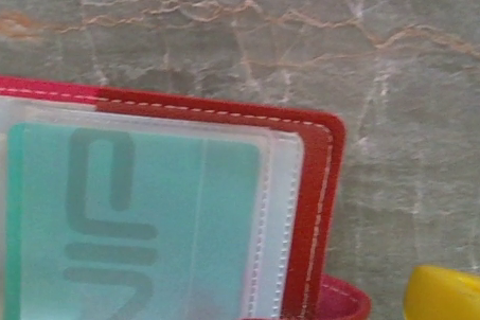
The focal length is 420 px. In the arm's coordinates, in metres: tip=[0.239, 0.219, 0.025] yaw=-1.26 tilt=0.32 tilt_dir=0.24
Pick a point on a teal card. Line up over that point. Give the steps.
Teal card: pixel (131, 223)
Spot straight below the gripper: (199, 281)
Gap right in the image ≈ -0.015 m
Gap up in the image ≈ 0.014 m
Image right, in the arm's axes = (cos(yaw), sin(yaw)) = (cos(-1.26), sin(-1.26)) = (0.306, -0.952)
Image up, in the arm's axes = (-sin(yaw), cos(yaw)) = (0.952, 0.306)
Move = gap right * image right + gap up * image up = -0.015 * (0.306, -0.952) + 0.014 * (0.952, 0.306) = (0.009, 0.019) m
New position = tip + move = (0.239, 0.219) + (0.009, 0.019) = (0.248, 0.238) m
Length of the move = sqrt(0.009^2 + 0.019^2) = 0.021 m
Already lined up (within 0.02 m)? 0.021 >= 0.02, so no
